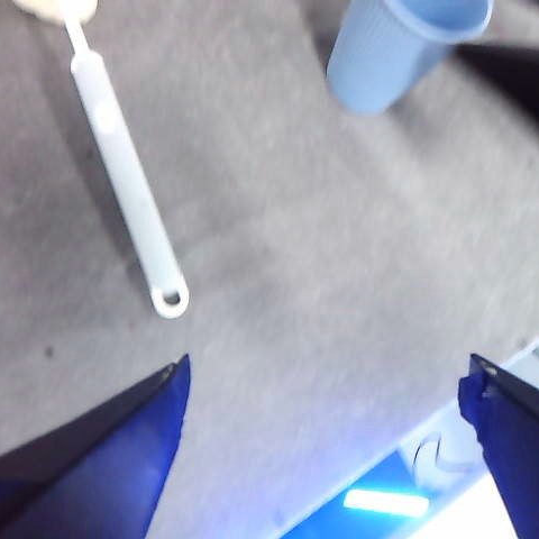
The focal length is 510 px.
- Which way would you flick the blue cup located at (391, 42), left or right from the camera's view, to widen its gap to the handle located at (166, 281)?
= right
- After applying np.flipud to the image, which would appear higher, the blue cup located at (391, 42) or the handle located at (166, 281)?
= the handle
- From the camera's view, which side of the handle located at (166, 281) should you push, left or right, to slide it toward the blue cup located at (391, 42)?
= left
